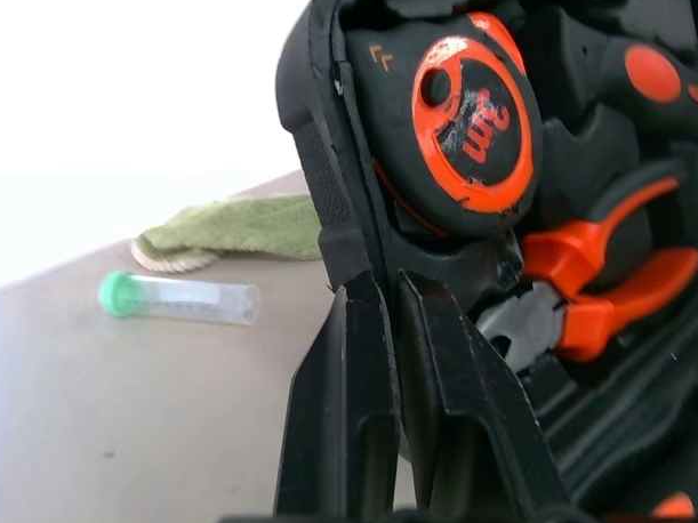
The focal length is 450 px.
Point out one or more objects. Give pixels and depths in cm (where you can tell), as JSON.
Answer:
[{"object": "green cap", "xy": [120, 295]}, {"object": "green cloth", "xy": [231, 230]}, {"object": "round tape measure", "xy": [476, 114], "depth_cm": 10.6}]

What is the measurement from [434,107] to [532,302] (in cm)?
6.4

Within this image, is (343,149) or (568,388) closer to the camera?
(343,149)

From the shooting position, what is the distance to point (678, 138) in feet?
0.533

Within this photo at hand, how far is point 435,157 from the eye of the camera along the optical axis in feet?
0.330

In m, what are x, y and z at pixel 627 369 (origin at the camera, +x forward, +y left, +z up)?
(0.140, -0.087, -0.034)

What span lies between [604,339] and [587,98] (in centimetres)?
7.5

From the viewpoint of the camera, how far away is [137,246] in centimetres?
41.1

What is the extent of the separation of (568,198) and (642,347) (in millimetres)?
59

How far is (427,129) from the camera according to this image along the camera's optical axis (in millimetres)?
99

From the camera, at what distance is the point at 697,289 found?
0.158 m

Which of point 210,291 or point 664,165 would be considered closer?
point 664,165

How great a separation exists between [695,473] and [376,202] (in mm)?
125

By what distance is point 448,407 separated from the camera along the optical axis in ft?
0.197

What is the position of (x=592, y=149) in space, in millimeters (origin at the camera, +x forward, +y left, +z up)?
(140, -76, 35)

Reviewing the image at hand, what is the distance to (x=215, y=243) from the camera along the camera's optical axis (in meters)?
0.386

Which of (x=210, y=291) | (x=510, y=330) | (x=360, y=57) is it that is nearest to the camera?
(x=360, y=57)

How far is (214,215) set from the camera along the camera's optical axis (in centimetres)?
39.9
